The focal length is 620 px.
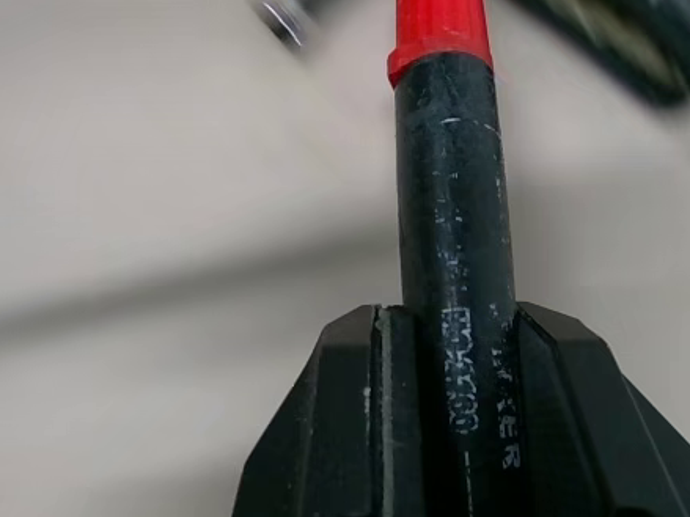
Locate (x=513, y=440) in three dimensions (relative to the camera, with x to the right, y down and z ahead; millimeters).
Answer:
(20, 22, 74)

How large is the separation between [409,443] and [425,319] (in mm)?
23

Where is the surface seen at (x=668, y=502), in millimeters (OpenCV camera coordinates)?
(31, 23, 57)

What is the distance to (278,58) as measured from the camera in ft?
0.42

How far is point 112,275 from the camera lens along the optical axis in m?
0.11

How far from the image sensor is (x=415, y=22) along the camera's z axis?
0.11 m

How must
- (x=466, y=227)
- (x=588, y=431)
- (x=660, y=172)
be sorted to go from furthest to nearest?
(x=660, y=172) → (x=466, y=227) → (x=588, y=431)

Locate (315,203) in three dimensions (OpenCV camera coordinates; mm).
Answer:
(-6, -11, 122)

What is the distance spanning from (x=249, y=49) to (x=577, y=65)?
7.0cm

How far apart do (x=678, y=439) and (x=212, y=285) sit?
0.08m

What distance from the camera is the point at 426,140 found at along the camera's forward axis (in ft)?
0.31

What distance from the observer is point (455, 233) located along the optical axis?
0.09m

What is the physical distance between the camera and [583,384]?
66mm

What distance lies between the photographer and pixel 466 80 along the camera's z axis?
0.10m

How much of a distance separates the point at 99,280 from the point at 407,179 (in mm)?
59

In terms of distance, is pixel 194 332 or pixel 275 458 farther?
pixel 194 332

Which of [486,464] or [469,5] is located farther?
[469,5]

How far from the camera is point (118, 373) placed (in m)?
0.11

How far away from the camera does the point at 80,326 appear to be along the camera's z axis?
0.11 meters

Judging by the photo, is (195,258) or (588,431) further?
(195,258)

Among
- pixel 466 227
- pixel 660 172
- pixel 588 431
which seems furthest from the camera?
pixel 660 172

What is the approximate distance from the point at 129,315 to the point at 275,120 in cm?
4.7

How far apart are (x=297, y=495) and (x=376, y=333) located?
0.03 m
